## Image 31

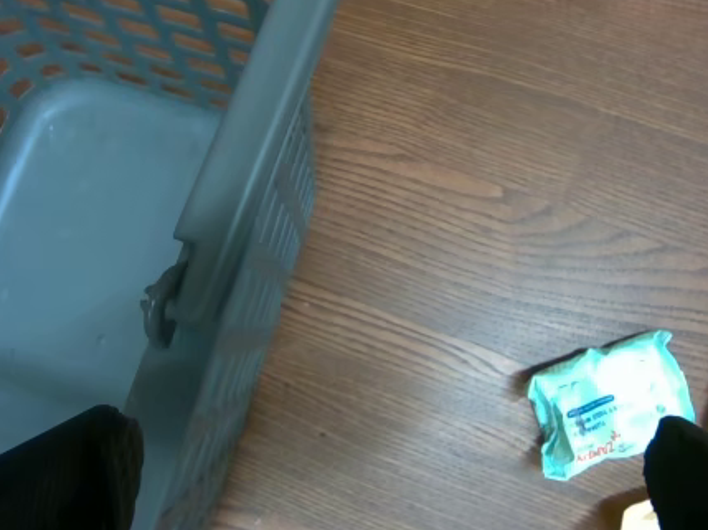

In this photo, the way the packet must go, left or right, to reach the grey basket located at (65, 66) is left.
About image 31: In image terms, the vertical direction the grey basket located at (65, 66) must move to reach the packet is down.
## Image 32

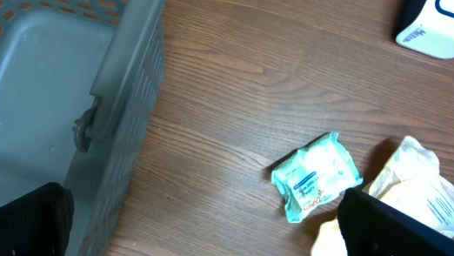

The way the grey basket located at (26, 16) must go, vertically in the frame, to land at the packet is down.
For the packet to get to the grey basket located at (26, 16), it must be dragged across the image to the left.
